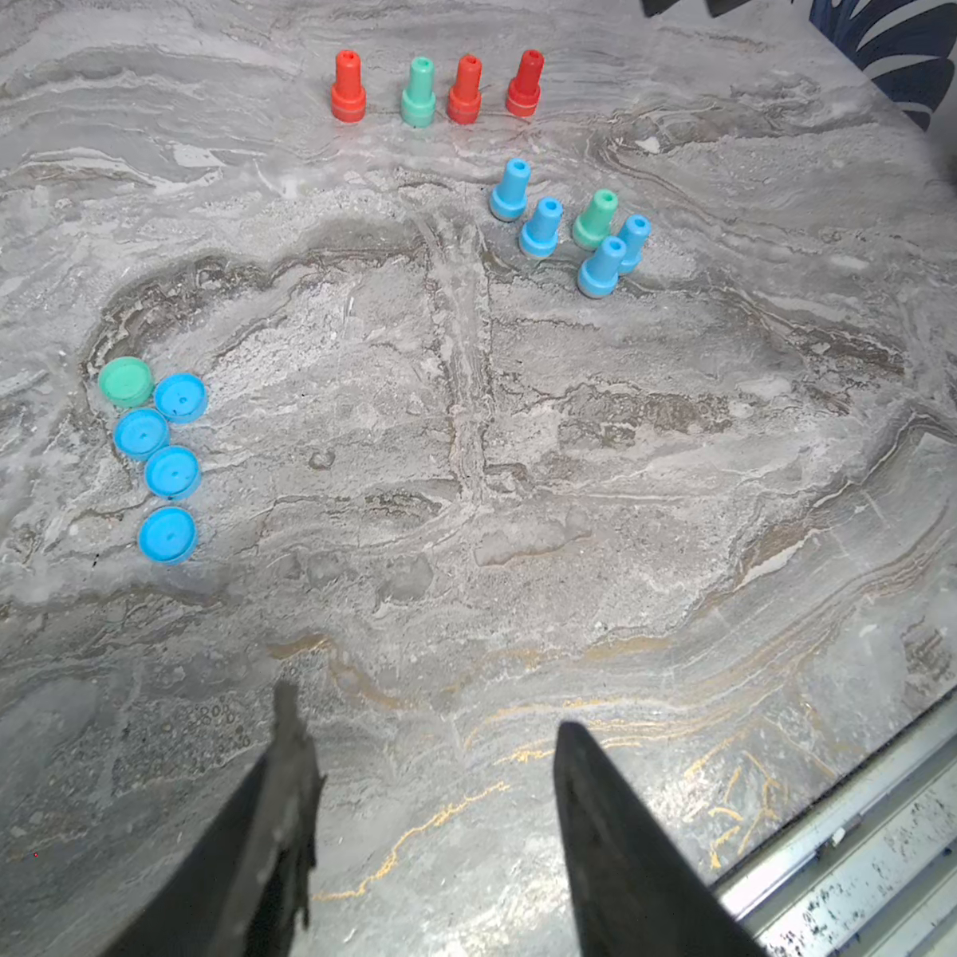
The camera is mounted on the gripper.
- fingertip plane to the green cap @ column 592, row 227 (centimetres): 33.3
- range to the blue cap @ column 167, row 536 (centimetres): 26.4
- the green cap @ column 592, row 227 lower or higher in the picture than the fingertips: higher
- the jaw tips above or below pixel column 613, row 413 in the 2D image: below
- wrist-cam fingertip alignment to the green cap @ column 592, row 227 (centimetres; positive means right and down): (10.9, -4.9)
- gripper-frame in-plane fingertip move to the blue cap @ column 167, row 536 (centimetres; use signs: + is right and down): (-13.1, 6.6)
